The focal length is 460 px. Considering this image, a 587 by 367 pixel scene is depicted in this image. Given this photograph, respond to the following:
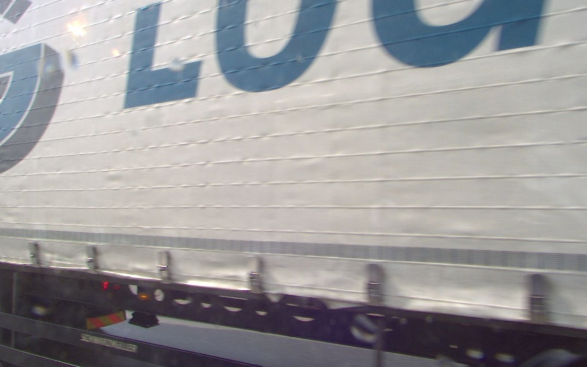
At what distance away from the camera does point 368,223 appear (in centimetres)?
176

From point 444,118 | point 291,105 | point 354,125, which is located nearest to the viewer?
point 444,118

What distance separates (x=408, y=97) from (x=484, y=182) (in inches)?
15.8

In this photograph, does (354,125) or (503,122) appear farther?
(354,125)

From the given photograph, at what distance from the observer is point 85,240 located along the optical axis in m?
2.49

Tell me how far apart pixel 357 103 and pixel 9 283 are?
418 centimetres

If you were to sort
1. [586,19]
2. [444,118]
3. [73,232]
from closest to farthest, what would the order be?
[586,19], [444,118], [73,232]

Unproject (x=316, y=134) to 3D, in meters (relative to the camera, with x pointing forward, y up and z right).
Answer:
(1.96, 0.19, 0.10)

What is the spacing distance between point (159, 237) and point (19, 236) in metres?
1.23

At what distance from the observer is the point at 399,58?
5.89 feet

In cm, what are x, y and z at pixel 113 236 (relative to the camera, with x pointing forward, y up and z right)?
(238, -27, -95)

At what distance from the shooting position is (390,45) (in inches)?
71.5

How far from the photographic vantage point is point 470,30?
163cm

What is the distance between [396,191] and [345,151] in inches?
11.0

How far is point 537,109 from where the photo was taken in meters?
1.51

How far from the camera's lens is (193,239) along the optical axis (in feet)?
6.92

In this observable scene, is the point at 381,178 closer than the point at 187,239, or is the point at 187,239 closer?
the point at 381,178

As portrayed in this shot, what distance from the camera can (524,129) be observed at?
151cm

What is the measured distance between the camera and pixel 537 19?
1.53 m

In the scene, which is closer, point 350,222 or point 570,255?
point 570,255

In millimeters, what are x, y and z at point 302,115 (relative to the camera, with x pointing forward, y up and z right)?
(2018, 276, 37)

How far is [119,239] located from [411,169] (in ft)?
5.01

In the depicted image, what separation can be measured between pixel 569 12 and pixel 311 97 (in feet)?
3.03
